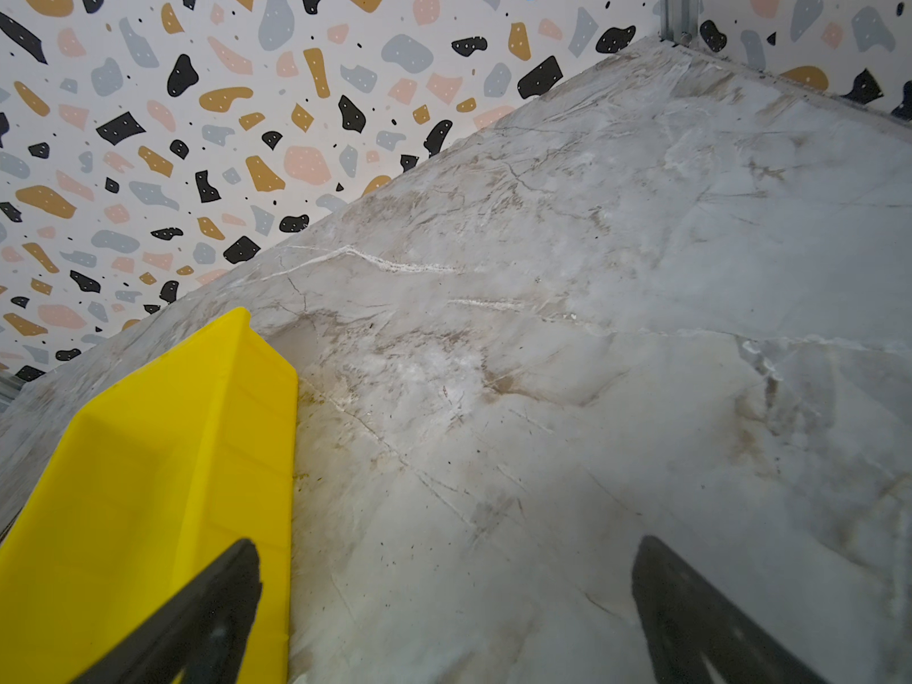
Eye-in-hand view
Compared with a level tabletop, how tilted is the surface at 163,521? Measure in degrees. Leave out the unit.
1
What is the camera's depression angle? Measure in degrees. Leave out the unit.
44
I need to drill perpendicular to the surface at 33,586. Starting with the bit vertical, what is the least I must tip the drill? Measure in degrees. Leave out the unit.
86
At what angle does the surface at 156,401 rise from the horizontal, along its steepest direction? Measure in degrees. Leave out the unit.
85
